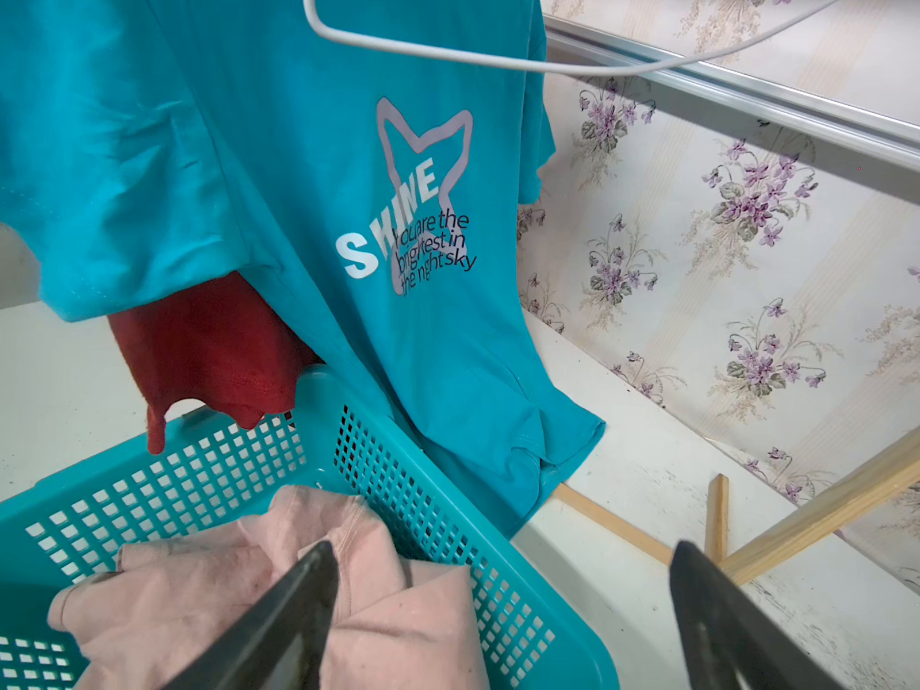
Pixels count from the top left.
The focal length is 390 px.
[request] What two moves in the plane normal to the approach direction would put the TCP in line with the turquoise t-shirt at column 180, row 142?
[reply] 15.0 centimeters left and 8.5 centimeters up
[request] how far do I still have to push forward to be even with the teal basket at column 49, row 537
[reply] ~10.9 centimeters
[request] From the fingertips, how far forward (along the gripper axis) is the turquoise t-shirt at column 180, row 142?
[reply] ~13.4 centimeters
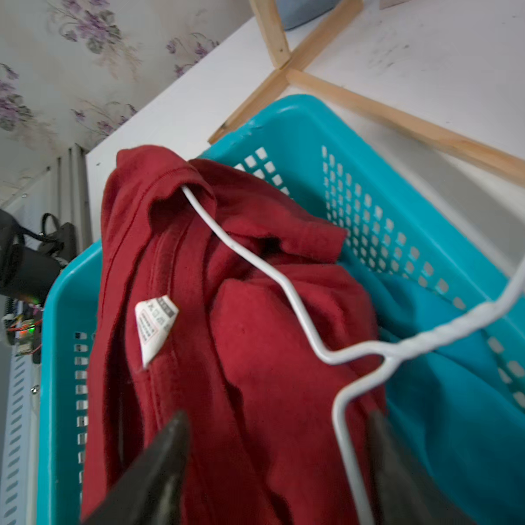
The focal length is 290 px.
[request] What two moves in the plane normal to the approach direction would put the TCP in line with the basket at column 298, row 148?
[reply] 1.7 centimeters right and 5.8 centimeters up
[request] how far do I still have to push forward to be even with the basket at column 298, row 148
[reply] ~18.2 centimeters
